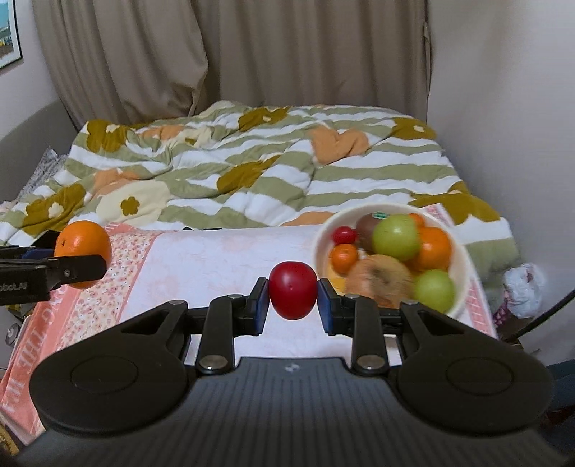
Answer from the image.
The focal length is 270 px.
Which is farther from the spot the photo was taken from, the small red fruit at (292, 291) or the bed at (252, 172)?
The bed.
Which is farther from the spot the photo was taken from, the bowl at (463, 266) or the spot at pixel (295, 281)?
The bowl at (463, 266).
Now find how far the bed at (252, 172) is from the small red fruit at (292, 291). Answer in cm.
About 68.5 cm.
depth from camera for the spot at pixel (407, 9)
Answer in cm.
About 89.0 cm.
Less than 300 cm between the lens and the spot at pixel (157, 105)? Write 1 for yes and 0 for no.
1
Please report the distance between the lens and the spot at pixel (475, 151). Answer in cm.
About 81.0 cm.
